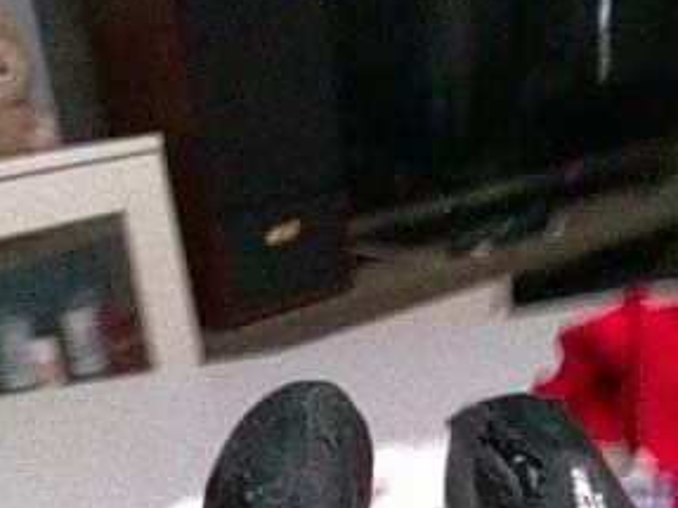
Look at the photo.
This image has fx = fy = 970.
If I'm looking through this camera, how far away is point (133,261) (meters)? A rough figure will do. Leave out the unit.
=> 1.21
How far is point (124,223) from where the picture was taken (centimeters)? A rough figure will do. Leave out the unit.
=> 120
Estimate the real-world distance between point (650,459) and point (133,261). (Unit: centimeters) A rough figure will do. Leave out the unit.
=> 85
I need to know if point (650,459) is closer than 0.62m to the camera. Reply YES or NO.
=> YES
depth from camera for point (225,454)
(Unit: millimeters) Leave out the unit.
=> 85
